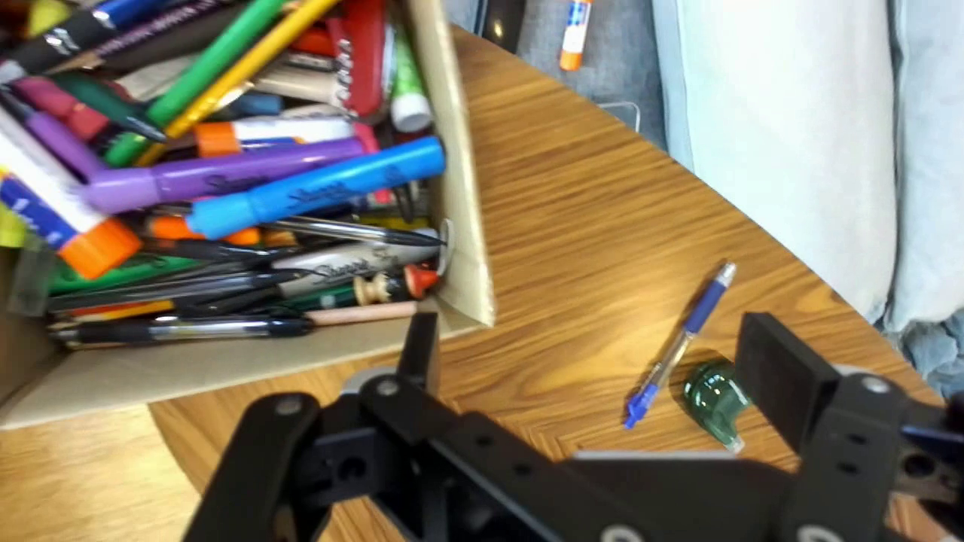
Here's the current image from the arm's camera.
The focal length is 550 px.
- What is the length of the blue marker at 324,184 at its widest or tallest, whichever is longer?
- I'd say 12.2 centimetres.
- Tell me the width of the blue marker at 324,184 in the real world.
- I'd say 1.8 centimetres.
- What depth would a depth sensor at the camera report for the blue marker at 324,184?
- Somewhere near 25.8 centimetres.
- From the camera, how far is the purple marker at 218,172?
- Approximately 25.0 centimetres.
